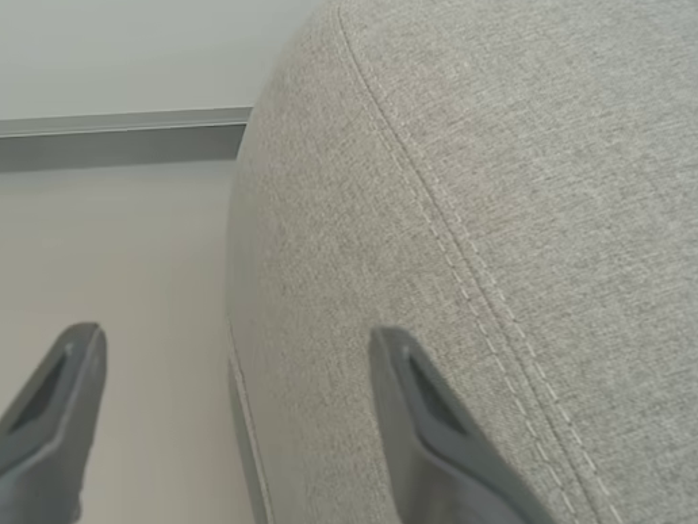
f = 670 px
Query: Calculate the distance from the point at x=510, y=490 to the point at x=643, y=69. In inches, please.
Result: I get 8.4 in.
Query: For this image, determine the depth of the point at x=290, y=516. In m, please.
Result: It's 0.291 m away.
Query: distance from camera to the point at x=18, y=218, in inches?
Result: Around 24.2 in.
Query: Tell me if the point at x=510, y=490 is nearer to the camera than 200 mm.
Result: Yes
